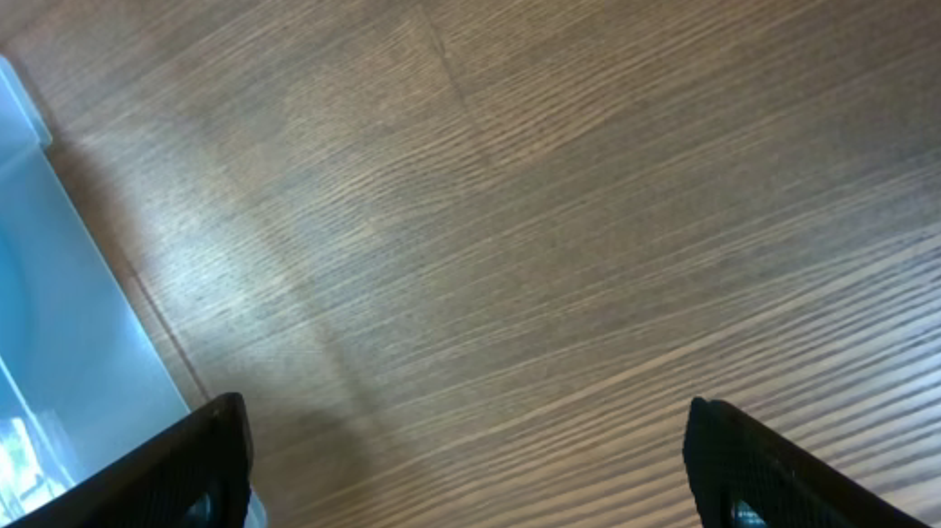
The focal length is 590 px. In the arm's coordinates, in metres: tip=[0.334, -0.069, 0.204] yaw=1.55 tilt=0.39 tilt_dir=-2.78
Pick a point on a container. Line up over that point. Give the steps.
Container: at (44, 393)
Spot straight below the gripper: (548, 249)
Gap right in the picture ≈ -0.225 m
Gap up in the picture ≈ -0.063 m
Picture right, in the arm's axes = (cos(yaw), sin(yaw)) = (cos(1.55), sin(1.55)) = (0.021, 1.000)
Picture up, in the arm's axes = (-sin(yaw), cos(yaw)) = (-1.000, 0.021)
Move = gap right × picture right + gap up × picture up = -0.225 × (0.021, 1.000) + (-0.063) × (-1.000, 0.021) = (0.058, -0.226) m
Target = tip + move = (0.334, -0.069) + (0.058, -0.226) = (0.392, -0.295) m
Distance to move = √(0.058² + (-0.226)²) = 0.233 m
Lined up already (within 0.02 m)? 0.233 ≥ 0.02, so no
